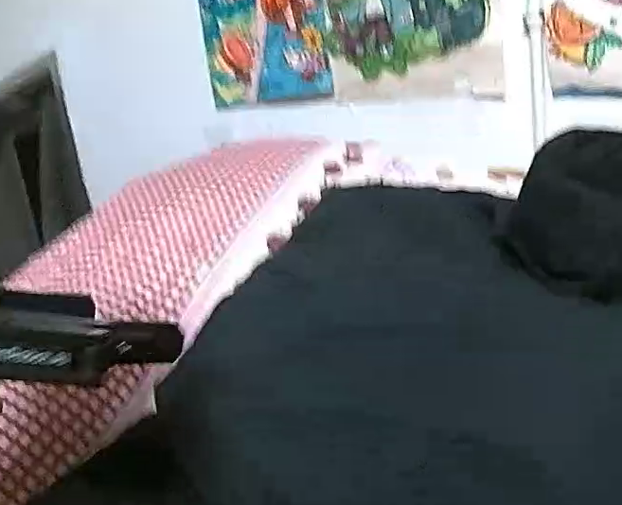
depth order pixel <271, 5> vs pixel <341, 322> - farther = pixel <271, 5>
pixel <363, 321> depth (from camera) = 337 mm
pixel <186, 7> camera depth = 964 mm
